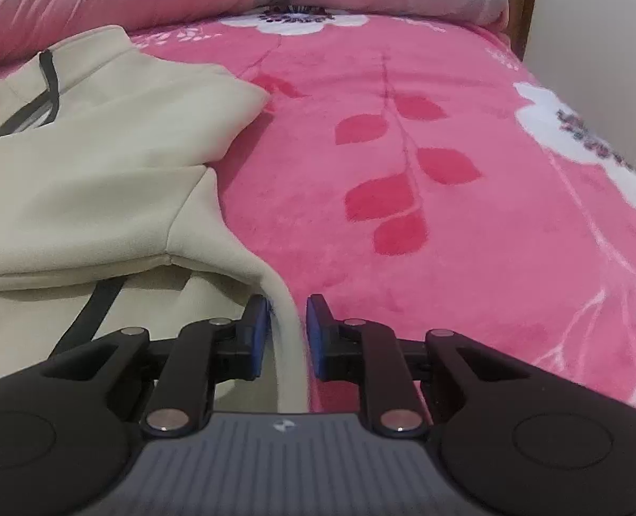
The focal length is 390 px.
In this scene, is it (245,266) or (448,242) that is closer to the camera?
(245,266)

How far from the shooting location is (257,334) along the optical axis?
103 mm

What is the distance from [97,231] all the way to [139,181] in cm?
2.8

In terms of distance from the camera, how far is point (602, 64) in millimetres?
924

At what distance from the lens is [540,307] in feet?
0.57

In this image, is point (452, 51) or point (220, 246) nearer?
point (220, 246)

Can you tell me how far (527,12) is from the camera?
1.31m

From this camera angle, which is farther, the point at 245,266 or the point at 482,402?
the point at 245,266

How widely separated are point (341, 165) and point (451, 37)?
38.9 centimetres

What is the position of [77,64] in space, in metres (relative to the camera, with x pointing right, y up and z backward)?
(-0.234, 0.186, -0.301)

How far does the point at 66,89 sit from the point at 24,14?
8.59 inches

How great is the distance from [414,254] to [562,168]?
17.0cm

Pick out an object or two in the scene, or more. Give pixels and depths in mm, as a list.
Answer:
- pink bed [463,180]: 245 mm

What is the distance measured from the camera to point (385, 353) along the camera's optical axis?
85 millimetres

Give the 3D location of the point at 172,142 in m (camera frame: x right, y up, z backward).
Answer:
(-0.072, 0.056, -0.180)

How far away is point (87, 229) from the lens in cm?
14.3

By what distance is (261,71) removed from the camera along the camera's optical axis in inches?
14.24

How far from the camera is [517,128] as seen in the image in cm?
30.1
